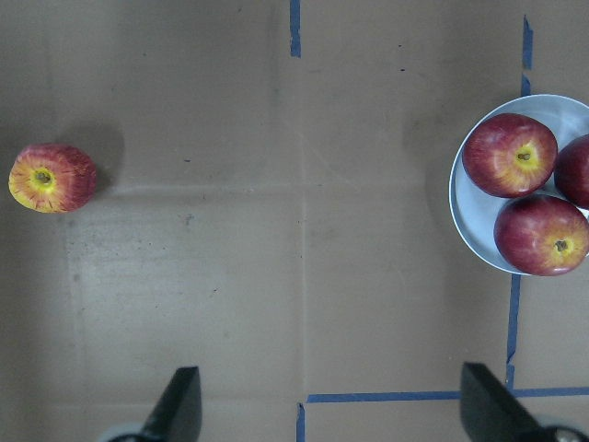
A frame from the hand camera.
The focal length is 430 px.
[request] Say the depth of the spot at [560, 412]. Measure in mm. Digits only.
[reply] 487
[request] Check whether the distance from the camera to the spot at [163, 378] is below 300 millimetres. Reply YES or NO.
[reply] NO.
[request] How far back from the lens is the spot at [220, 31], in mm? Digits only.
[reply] 424
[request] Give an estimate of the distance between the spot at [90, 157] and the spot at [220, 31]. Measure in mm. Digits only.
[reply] 185
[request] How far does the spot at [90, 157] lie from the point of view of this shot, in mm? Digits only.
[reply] 440
